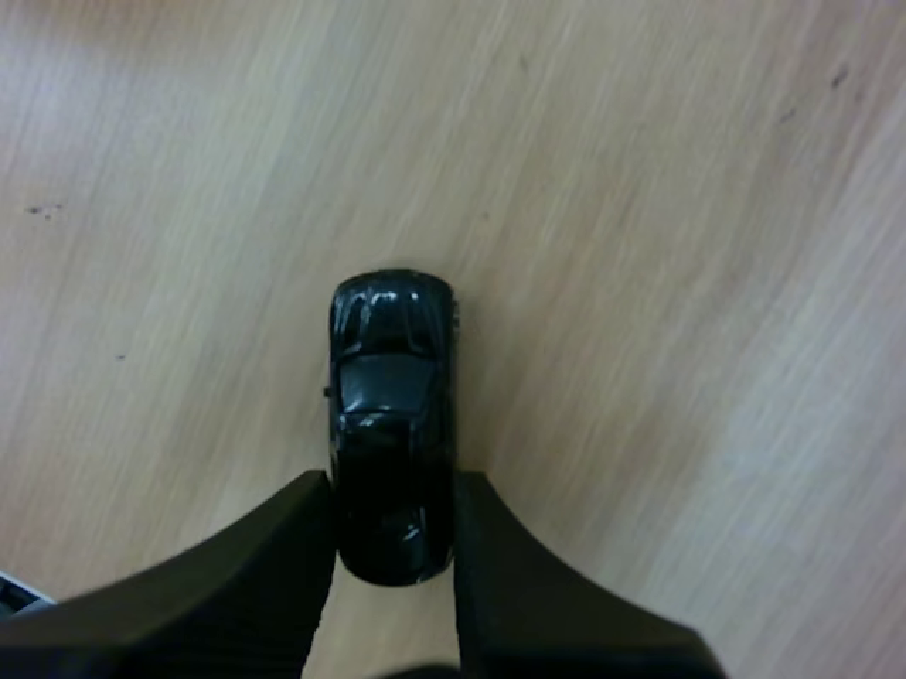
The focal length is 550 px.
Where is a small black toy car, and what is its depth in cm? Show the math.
Pixel: (390, 410)
Edge pixels: (388, 586), (392, 269)
Span in pixels = sqrt((392 - 388)^2 + (586 - 269)^2) = 317 px
Real span: about 6.7 cm
Depth = focal length * real span / span in pixels = 550 * 6.7 / 317 = 11.6 cm
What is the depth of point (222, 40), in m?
0.133
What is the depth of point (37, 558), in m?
0.157
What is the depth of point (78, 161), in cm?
14.3
